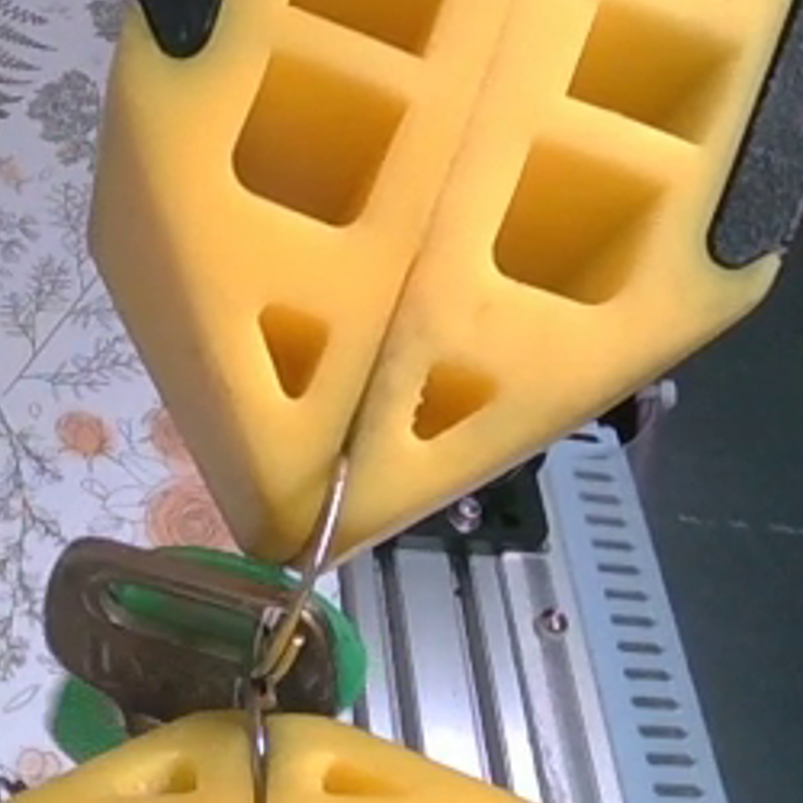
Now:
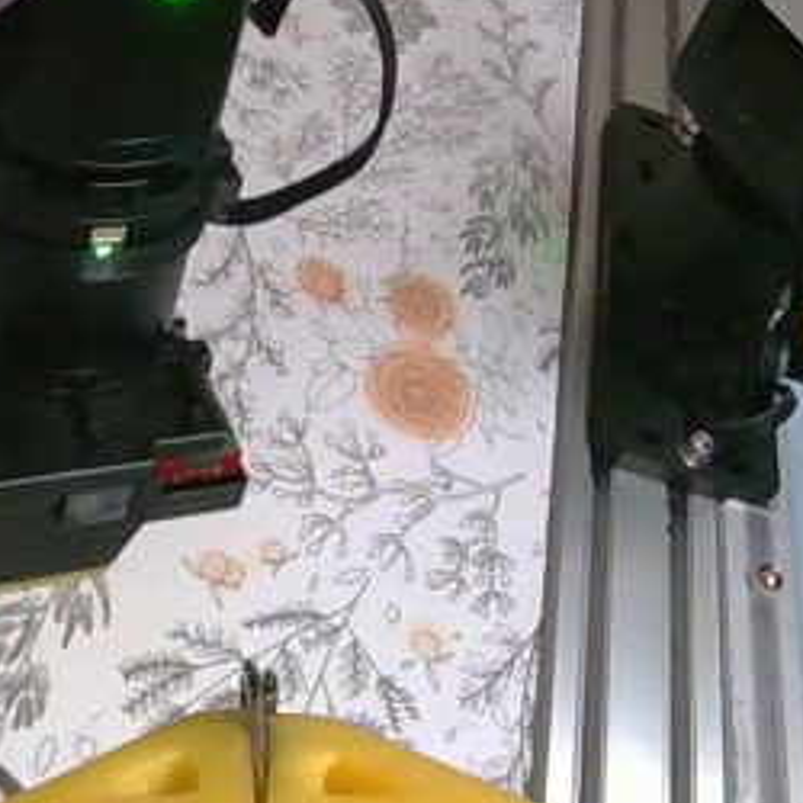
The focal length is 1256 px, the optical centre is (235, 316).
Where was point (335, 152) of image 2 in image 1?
[73, 295]
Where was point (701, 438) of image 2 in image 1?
[468, 504]
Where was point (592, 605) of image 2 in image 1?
[398, 692]
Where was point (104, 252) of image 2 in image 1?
moved
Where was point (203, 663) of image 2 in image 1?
out of view
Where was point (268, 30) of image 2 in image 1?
moved
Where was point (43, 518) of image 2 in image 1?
moved
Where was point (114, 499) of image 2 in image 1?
moved
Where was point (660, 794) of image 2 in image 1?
out of view
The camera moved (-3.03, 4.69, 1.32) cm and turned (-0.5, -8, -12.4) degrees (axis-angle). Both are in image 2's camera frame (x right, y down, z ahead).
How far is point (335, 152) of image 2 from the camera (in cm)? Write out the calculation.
Match in image 1: (73, 295)
Lens distortion: small
Without the rotation = (73, 295) rotated by (0.5, 8, 12.4) degrees = (257, 269)
Disparity in y = 269 - 152 = 117 px
Pixels from centre = 269 - 316 = -47 px
Depth = (focal length * move down - pixels from centre * move ahead) / disparity = (1256 * 4.69 - (-47) * 1.32) / 117 = (5890.64 - (-62.04)) / 117 = 5952.68 / 117 = 50.9 cm
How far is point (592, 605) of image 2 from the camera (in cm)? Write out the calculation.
Match in image 1: (398, 692)
Lens distortion: small
Without the rotation = (398, 692) rotated by (0.5, 8, 12.4) degrees = (492, 735)
Disparity in y = 735 - 605 = 130 px
Pixels from centre = 735 - 316 = 419 px
Depth = (focal length * move down - pixels from centre * move ahead) / disparity = (1256 * 4.69 - 419 * 1.32) / 130 = (5890.64 - 553.08) / 130 = 5337.56 / 130 = 41.1 cm
